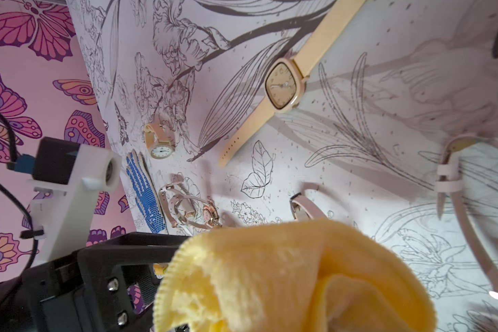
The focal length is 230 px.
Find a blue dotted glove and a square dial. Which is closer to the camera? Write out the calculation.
Blue dotted glove: at (146, 199), depth ≈ 49.3 cm
Square dial: at (280, 81), depth ≈ 18.1 cm
Depths: 18.1 < 49.3
Closer: square dial
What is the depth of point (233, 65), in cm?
21.8
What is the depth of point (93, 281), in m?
0.139
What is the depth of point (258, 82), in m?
0.204
